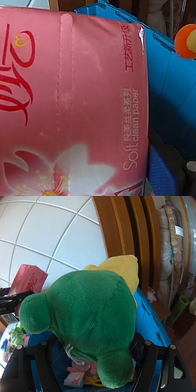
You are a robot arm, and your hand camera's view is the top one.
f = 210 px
Which of the blue crate near (173, 79) or the spot at pixel (12, 0) is the shorter distance from the camera?
A. the blue crate near (173, 79) B. the spot at pixel (12, 0)
Answer: A.
Distance of the spot at pixel (22, 46) from the lens?
A. 0.132 metres B. 0.087 metres
Answer: B.
How far would I have to move to get from the spot at pixel (75, 176) to the blue crate near (173, 79) in a straight line?
A. 0.044 metres B. 0.185 metres C. 0.090 metres D. 0.377 metres
Answer: D.
Estimate the distance between the camera and the spot at pixel (36, 113).
A. 0.050 metres B. 0.086 metres C. 0.029 metres
Answer: B.
Work out how far the spot at pixel (102, 36) is from the camera's viewpoint.
A. 0.099 metres B. 0.064 metres
Answer: A.
